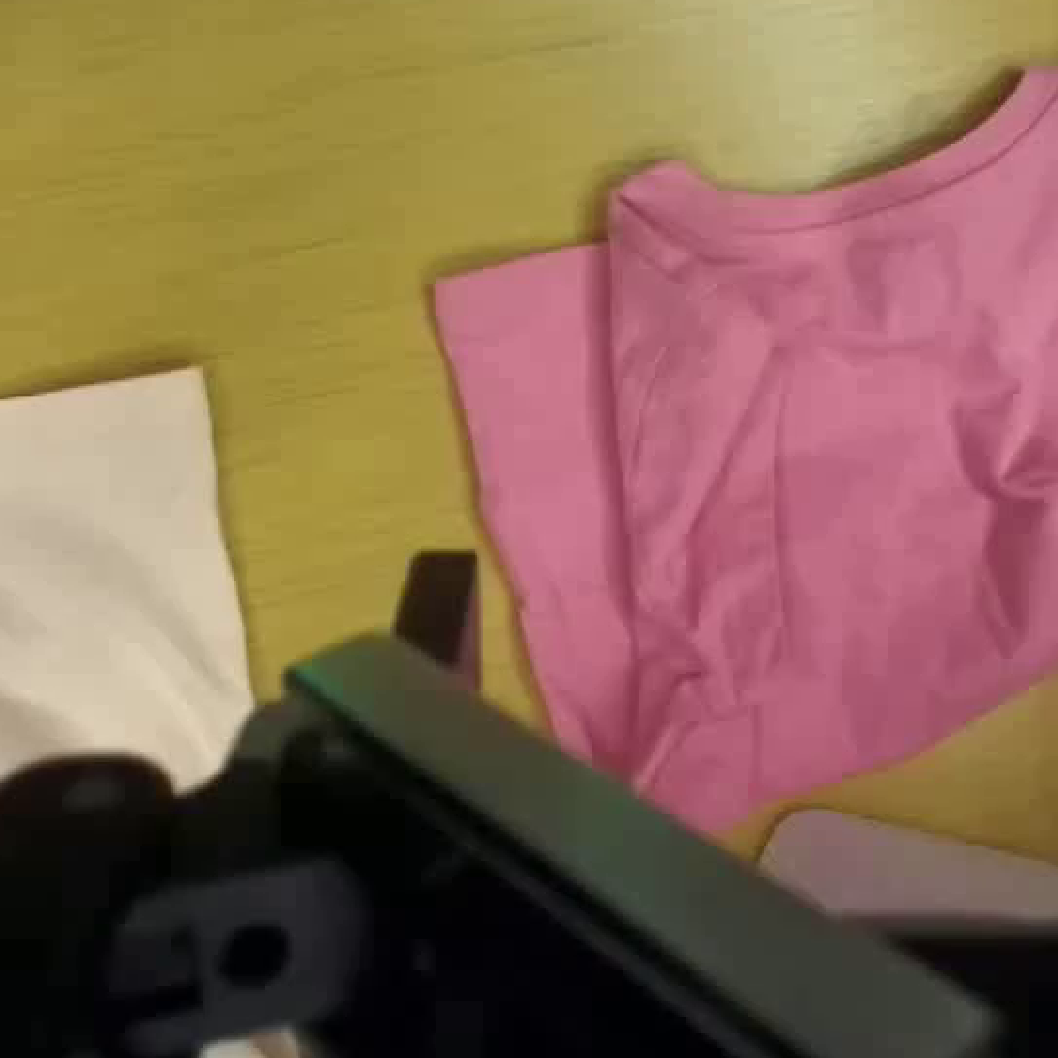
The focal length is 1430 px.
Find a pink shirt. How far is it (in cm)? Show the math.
Pixel: (881, 415)
Edges: (801, 196), (1002, 699)
Size in pixels = sqrt((1002 - 801)^2 + (699 - 196)^2) = 542 px
Real size ≈ 19.2 cm
Distance from the camera = focal length * real size / size in pixels = 1430 * 19.2 / 542 = 50.7 cm
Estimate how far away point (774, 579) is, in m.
0.48
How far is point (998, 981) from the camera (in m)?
0.09
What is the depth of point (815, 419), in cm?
47.4
